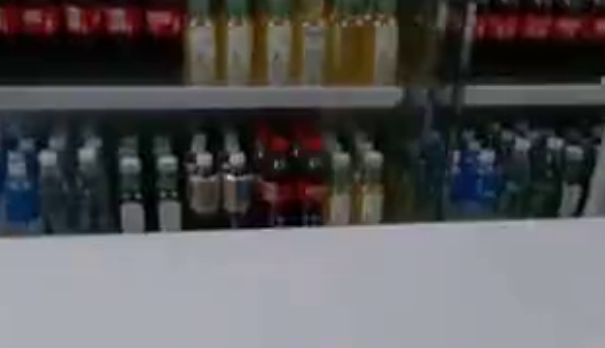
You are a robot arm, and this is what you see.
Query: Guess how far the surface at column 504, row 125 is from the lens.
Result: Around 157.6 centimetres.
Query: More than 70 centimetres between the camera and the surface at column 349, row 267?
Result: No.
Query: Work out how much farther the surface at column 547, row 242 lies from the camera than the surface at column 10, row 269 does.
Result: Around 9.8 centimetres.
